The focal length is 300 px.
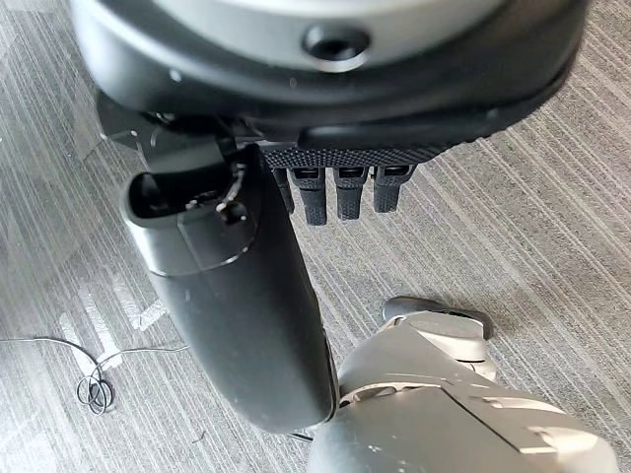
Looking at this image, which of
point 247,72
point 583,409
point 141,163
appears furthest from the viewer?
point 141,163

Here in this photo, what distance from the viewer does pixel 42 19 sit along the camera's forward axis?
97.9cm

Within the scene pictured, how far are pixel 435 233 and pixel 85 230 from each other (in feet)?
3.045

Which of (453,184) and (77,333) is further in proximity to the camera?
(77,333)

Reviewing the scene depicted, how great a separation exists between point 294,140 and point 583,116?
2.097ft

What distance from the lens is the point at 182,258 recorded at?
5.2 centimetres

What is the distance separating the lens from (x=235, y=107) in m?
0.051

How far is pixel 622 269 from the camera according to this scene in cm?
46.1

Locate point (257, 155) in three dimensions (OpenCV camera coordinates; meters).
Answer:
(-0.012, -0.019, 0.062)

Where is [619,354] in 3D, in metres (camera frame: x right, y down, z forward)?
(0.477, 0.169, 0.457)

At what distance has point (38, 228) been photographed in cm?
91.4

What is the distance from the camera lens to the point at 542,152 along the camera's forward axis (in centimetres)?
49.7

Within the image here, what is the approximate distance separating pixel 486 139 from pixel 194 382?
0.802 metres

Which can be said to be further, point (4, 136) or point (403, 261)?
point (4, 136)

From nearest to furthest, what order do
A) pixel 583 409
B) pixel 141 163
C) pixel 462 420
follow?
pixel 462 420 → pixel 583 409 → pixel 141 163

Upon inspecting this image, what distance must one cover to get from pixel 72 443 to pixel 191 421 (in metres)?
0.433

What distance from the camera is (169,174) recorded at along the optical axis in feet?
0.185

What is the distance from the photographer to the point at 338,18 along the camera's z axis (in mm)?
42

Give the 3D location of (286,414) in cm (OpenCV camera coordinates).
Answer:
(-0.8, 4.5, 7.9)

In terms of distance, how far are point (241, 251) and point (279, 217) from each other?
11mm

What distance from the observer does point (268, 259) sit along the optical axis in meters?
0.057

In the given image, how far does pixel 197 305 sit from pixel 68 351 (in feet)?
3.550

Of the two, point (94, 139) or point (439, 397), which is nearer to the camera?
point (439, 397)
